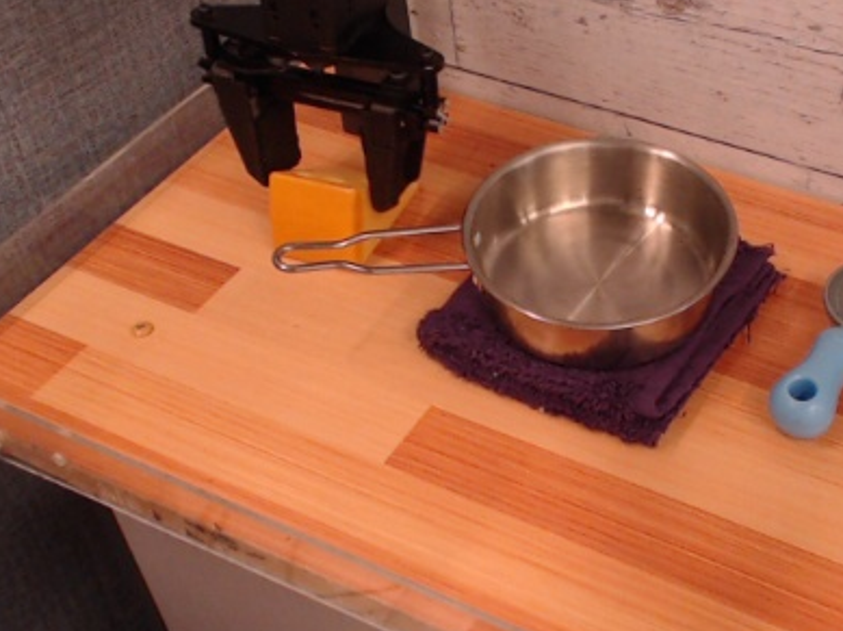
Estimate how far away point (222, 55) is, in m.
0.50
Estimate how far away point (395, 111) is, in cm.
48.1
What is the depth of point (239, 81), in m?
0.50
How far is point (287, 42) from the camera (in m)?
0.48
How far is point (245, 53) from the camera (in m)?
0.50
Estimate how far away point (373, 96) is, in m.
0.49
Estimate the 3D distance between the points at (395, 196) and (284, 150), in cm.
6.2
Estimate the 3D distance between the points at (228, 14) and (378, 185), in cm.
8.5
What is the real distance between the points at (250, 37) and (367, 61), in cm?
4.8
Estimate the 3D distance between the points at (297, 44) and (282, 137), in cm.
6.4
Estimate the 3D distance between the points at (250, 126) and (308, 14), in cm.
6.2
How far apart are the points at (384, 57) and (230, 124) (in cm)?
7.7
